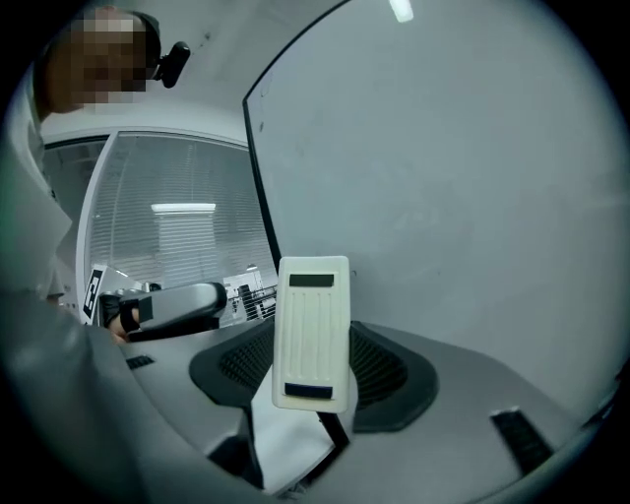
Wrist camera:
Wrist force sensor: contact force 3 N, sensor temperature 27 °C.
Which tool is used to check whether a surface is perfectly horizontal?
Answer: A spirit level
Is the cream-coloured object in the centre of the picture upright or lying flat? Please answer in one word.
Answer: Upright
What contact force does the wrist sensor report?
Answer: 3 N
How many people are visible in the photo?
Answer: There is one person visible.
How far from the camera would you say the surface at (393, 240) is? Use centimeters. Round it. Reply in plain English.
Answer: About 13 cm from the camera.
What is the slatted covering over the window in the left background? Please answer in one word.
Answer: Blinds
